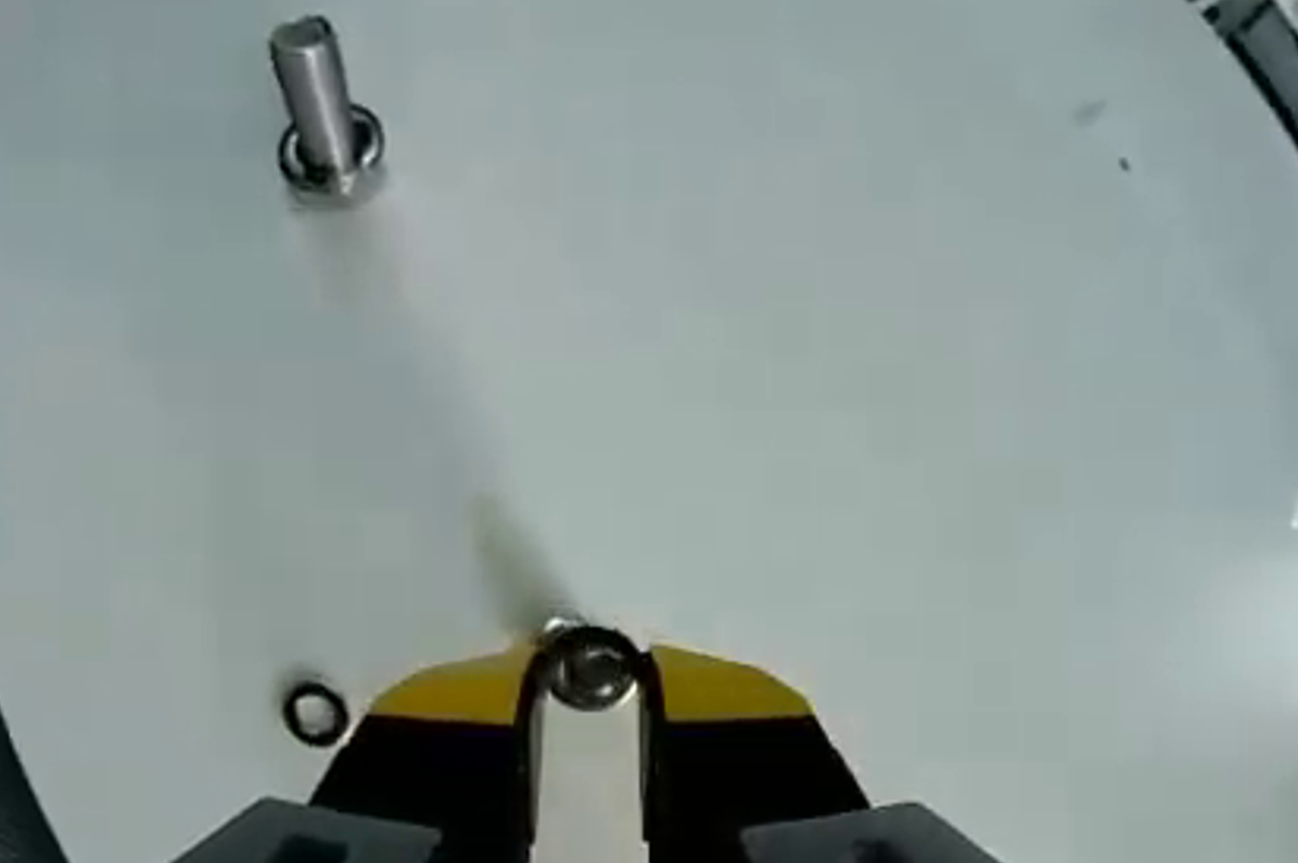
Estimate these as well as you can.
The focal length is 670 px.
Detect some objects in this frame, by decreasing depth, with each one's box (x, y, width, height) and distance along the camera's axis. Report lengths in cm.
silver metal bolt: [271, 16, 113, 186], 19.3 cm
silver metal bolt: [539, 617, 101, 95], 12.1 cm

